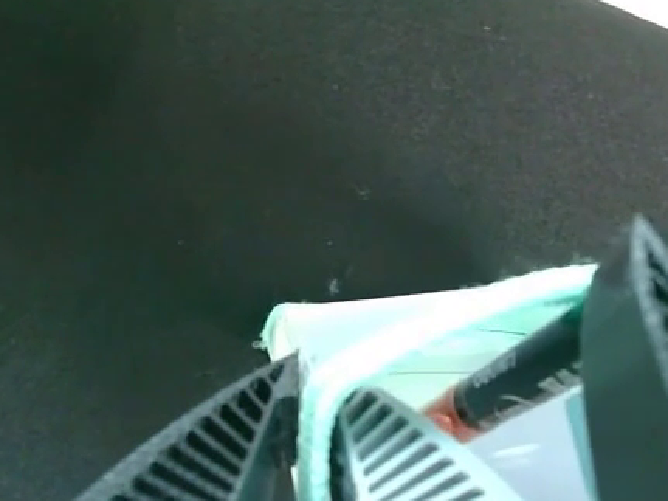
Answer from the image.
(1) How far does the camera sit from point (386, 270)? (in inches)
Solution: 10.5 inches.
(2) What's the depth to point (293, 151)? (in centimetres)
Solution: 26.6 centimetres.
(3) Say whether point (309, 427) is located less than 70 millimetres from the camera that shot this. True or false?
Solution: False.
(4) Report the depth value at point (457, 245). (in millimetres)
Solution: 270 millimetres.
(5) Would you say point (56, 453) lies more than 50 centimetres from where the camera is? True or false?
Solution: False.
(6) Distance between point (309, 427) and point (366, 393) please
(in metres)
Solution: 0.012 metres.
